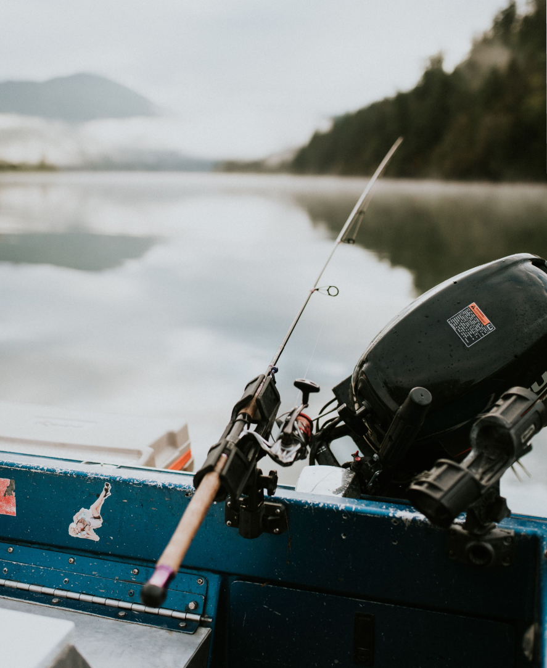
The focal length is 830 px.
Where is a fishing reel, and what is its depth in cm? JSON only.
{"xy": [294, 429], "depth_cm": 125.5}
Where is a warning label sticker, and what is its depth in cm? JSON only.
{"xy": [471, 324], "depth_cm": 151.5}
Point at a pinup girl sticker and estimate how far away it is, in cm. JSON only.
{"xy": [89, 517], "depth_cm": 142.8}
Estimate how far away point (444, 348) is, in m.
1.500
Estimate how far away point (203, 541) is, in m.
1.377
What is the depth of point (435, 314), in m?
1.548
